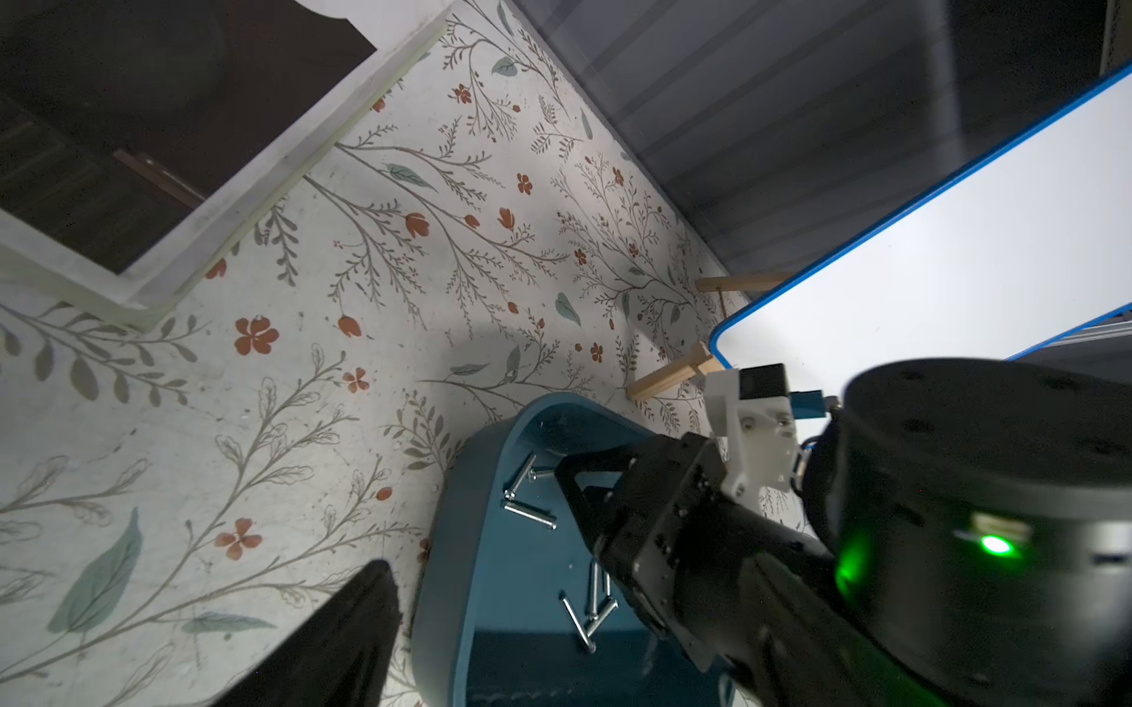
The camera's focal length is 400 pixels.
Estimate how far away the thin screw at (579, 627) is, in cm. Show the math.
Real size ≈ 4.5 cm
Opposite edges: (561, 592), (593, 652)
Apparent size = sqrt((593 - 561)^2 + (652 - 592)^2) = 68 px
Depth = focal length * real size / apparent size = 400 * 4.5 / 68 = 26.5 cm
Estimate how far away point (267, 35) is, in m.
0.160
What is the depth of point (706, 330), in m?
0.496
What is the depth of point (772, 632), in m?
0.082
